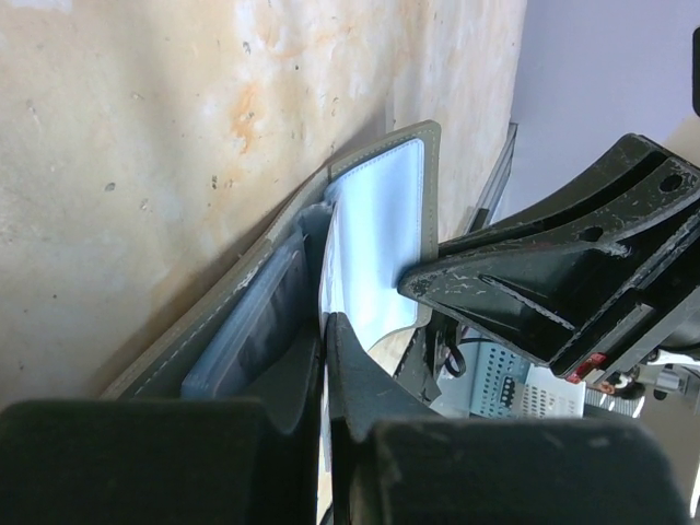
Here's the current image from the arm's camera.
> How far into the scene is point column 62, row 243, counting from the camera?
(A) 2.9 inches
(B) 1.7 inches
(A) 2.9 inches
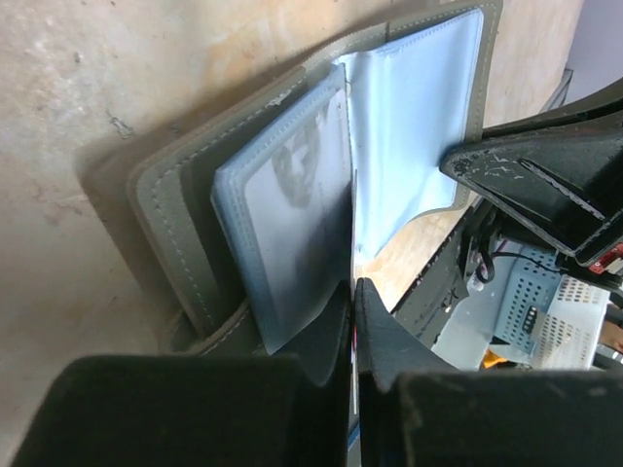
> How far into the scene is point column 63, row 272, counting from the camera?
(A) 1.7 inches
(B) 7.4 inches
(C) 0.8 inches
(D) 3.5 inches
(D) 3.5 inches
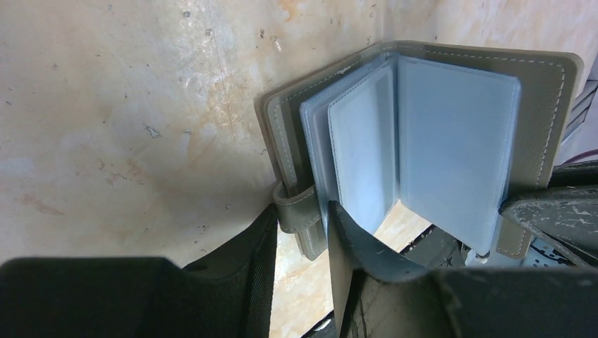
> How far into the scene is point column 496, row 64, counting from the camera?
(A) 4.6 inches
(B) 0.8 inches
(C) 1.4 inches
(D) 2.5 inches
(A) 4.6 inches
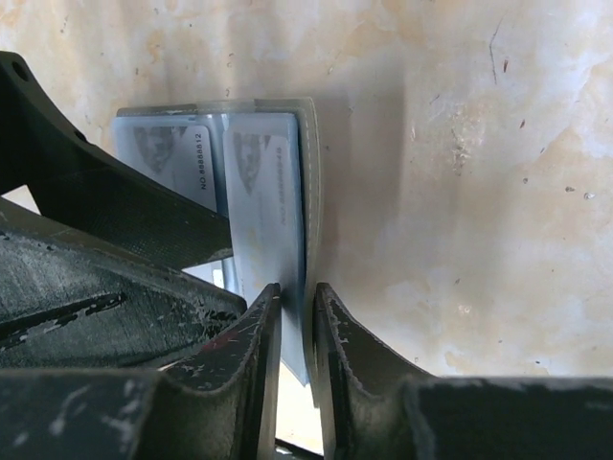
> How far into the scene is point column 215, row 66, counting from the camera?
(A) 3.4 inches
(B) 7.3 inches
(B) 7.3 inches
